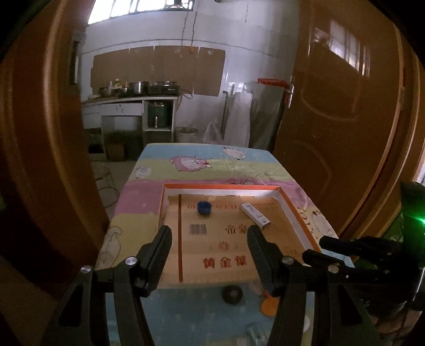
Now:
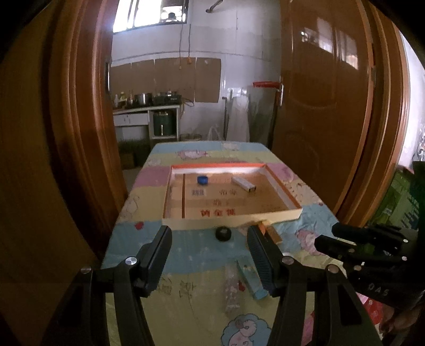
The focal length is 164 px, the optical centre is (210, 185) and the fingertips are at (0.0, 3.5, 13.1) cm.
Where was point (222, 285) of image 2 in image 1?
out of view
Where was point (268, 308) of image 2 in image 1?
out of view
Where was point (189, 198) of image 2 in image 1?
[187, 238]
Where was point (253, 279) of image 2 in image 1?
out of view
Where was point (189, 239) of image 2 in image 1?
[190, 303]
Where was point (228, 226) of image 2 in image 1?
[239, 282]
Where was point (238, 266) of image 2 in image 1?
[251, 338]
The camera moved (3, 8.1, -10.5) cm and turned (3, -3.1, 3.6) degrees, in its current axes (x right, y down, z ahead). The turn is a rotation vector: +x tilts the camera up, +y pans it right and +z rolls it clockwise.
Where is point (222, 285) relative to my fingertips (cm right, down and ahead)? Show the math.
Match in image 1: out of view, so can't triangulate
Depth ≈ 21.3 cm
Right of the camera ≈ 1.8 cm
Down from the camera ≈ 14.9 cm
Offset = (right, down, depth) - fingertips = (1.8, 14.9, 21.3) - (0.0, 3.5, 13.1) = (1.8, 11.4, 8.2) cm
Would the fingertips close on that exact spot? no
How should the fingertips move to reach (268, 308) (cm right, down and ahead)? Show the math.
Match in image 1: out of view, so can't triangulate
Depth ≈ 17.6 cm
Right of the camera ≈ 8.4 cm
Down from the camera ≈ 17.6 cm
Offset = (right, down, depth) - fingertips = (8.4, 17.6, 17.6) - (0.0, 3.5, 13.1) = (8.4, 14.1, 4.5) cm
Would the fingertips close on that exact spot? no
